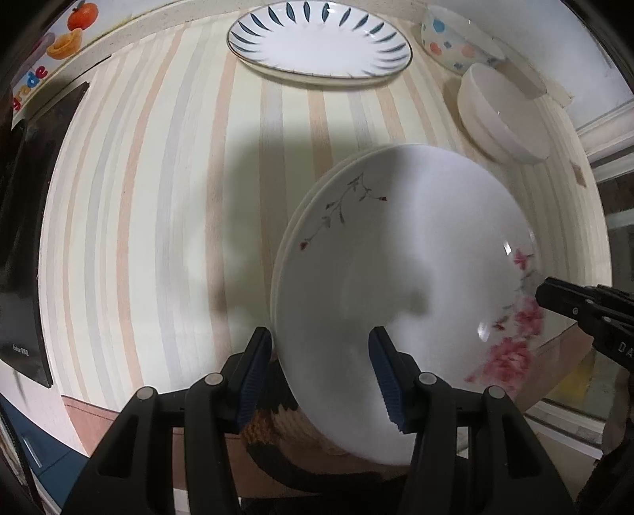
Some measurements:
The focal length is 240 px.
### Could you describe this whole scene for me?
A black gripper reaches over a table with a striped covering, close to a large white dish decorated with pink flowers. Farther back are an oval dish with a dark patterned rim and a couple of bowls, one of them with colourful dots.

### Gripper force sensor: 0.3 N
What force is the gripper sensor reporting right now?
0.3 N

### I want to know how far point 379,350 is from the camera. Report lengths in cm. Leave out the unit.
9.7

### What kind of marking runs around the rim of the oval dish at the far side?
It has a ring of dark blue-grey, leaf-shaped strokes on a white background.

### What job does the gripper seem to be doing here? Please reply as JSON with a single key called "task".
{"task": "picking up or moving dishes on a table"}

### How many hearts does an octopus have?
An octopus has three hearts.

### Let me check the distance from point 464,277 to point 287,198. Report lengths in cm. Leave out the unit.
14.0

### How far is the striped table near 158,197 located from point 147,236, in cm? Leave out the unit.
3.0

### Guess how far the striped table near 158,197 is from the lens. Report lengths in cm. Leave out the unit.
14.9

